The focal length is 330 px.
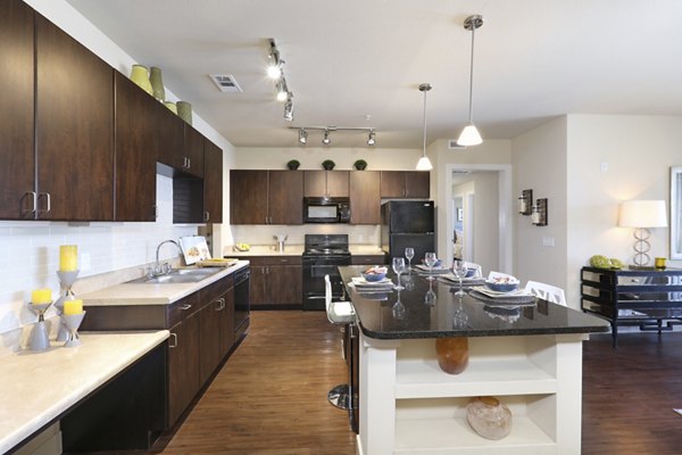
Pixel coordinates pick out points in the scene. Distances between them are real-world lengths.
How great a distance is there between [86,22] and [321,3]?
5.09 feet

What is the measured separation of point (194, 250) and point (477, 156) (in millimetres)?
4260

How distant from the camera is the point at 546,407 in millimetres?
1604

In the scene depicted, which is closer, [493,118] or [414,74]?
[414,74]

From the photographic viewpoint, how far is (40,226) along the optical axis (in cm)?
180

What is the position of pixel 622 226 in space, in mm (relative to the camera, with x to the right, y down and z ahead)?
(3294, -7, 3865)

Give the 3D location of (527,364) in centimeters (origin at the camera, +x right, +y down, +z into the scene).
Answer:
(97, 71, 171)

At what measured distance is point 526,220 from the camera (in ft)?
15.6

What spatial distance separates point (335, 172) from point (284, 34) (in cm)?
313

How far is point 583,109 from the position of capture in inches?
150

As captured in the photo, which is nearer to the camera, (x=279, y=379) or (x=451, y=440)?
(x=451, y=440)

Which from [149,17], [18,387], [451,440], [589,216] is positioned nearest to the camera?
[18,387]

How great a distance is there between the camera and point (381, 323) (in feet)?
4.75

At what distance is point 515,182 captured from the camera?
5059 mm

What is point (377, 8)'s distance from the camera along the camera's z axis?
2045mm

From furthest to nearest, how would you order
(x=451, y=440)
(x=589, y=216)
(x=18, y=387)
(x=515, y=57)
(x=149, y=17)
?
1. (x=589, y=216)
2. (x=515, y=57)
3. (x=149, y=17)
4. (x=451, y=440)
5. (x=18, y=387)

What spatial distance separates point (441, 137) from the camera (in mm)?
4961

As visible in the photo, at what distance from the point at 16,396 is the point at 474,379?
5.88ft

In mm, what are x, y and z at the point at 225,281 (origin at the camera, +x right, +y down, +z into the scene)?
(-1074, 502, 3072)

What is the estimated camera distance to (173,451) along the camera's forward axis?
1992 mm

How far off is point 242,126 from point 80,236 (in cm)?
274

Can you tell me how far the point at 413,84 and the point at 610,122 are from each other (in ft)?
8.94

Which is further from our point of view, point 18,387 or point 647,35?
point 647,35
